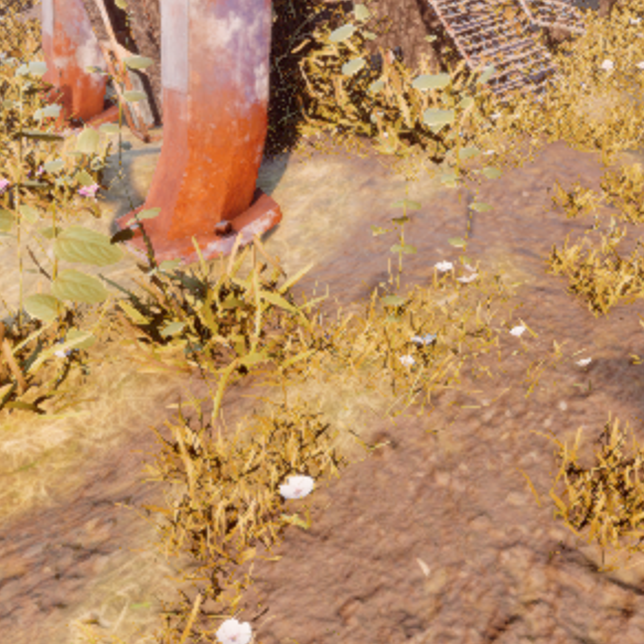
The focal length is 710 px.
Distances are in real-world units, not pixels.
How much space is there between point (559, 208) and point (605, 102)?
4.28 meters

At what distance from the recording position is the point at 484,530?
551cm

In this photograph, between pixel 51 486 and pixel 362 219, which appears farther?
pixel 362 219

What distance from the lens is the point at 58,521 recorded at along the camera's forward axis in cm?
686

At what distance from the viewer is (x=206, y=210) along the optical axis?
35.8ft

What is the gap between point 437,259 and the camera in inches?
359

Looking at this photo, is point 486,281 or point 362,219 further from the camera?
point 362,219

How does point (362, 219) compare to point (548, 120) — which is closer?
point (362, 219)

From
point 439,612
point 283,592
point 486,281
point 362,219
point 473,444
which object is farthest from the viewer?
point 362,219

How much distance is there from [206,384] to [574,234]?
546 cm

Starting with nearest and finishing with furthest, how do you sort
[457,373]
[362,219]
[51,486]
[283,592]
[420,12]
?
[283,592]
[457,373]
[51,486]
[362,219]
[420,12]

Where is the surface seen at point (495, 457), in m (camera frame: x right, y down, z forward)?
(1.56, 1.21, 6.10)

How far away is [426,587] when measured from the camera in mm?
5253

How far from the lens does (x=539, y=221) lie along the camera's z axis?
393 inches

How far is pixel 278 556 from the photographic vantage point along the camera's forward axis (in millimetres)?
5441

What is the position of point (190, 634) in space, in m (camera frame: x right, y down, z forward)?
(-0.91, 2.25, 5.12)

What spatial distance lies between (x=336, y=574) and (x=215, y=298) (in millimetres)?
4059

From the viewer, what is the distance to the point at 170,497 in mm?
6495

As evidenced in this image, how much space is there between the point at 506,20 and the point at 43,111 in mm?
8788

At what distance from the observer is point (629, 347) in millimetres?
6984

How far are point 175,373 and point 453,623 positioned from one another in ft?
14.7

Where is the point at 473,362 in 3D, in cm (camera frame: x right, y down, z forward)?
(158, 43, 711)

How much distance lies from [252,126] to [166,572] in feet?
23.6
